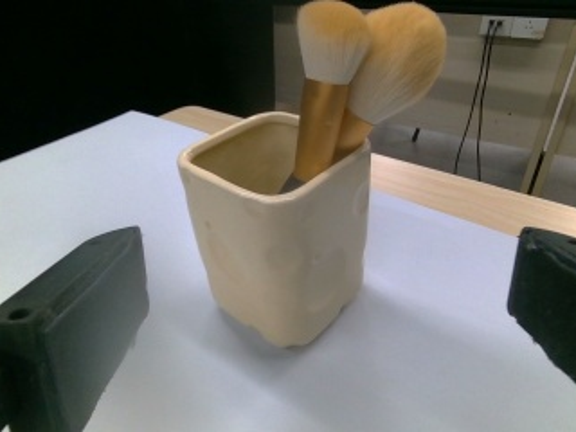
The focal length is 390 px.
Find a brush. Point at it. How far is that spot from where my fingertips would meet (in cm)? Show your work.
Where the fingertips would meet: at (323, 238), depth ≈ 11.2 cm
Brush: at (400, 67), depth ≈ 16.3 cm
Ahead = object depth − fingertip depth = 16.3 − 11.2 = 5.1 cm
Right of the fingertips ≈ 3.6 cm
Down from the fingertips ≈ -6.8 cm
Distance = √(ahead² + right² + down²) = √(5.1² + 3.6² + (-6.8)²) = 9.2 cm
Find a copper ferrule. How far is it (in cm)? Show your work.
Location: (323, 96)
Opposite edges: (299, 129), (336, 134)
Size in pixels = √((336 − 299)² + (134 − 129)²) = 37 px
Actual size ≈ 1.7 cm
Depth = focal length × actual size / size in pixels = 390 × 1.7 / 37 = 17.9 cm
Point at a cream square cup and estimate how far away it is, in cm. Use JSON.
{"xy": [281, 240], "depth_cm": 17.3}
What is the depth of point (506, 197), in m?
0.377
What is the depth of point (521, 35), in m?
1.130
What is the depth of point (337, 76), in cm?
16.3
